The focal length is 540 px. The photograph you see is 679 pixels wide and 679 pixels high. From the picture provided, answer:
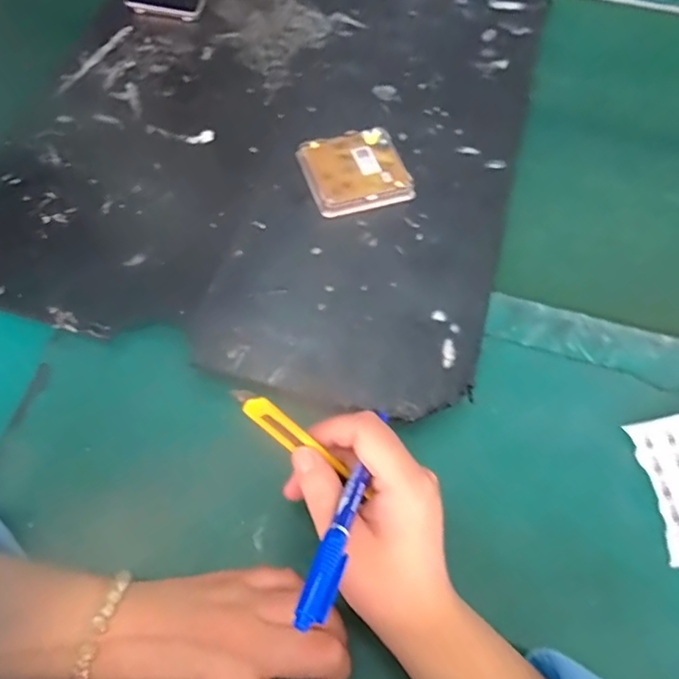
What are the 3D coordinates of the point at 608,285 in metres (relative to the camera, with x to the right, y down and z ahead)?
(0.210, -0.041, 0.450)

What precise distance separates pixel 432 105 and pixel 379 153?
0.293 feet

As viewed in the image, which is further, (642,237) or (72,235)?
(642,237)

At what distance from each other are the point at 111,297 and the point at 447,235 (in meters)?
0.264

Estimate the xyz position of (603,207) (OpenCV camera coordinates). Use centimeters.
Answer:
(22.0, -10.9, 48.5)

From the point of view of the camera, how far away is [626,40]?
588 millimetres

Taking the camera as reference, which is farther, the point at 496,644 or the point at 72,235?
the point at 72,235

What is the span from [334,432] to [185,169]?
292 mm

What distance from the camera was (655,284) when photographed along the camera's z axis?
0.460 metres

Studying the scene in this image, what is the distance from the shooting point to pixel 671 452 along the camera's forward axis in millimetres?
363

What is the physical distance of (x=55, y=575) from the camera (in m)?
0.267

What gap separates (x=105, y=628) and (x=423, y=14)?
2.003 feet

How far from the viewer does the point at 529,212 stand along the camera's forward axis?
1.532 ft

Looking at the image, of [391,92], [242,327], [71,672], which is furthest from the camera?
[391,92]

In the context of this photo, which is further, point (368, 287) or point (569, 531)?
point (368, 287)

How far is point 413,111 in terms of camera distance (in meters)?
0.510

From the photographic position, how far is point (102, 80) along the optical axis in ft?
1.664

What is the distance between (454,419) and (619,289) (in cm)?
19.8

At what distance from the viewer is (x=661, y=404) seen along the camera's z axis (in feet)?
1.273

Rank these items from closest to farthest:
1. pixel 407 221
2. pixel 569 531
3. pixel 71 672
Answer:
pixel 71 672 < pixel 569 531 < pixel 407 221

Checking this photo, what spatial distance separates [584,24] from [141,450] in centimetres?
59.8

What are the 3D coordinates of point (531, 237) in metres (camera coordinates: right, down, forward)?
(0.151, -0.080, 0.453)

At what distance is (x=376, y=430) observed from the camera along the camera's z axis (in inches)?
11.10
